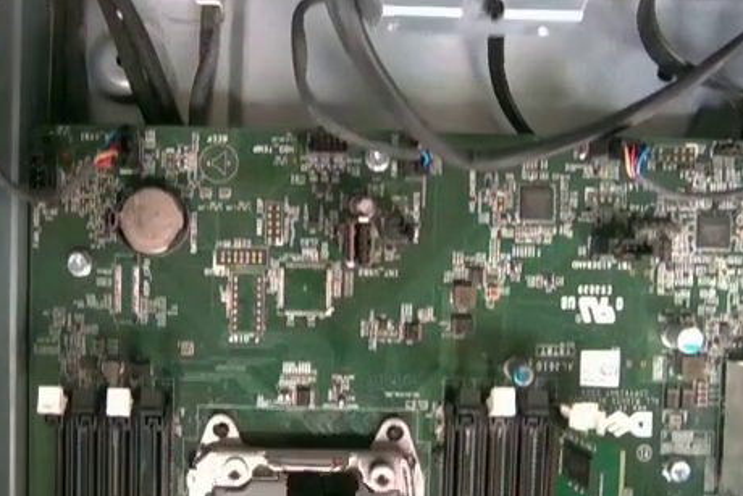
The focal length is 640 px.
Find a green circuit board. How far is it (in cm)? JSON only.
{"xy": [335, 291], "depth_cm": 20.6}
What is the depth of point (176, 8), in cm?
22.0
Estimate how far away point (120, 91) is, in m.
0.218
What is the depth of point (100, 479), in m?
0.205
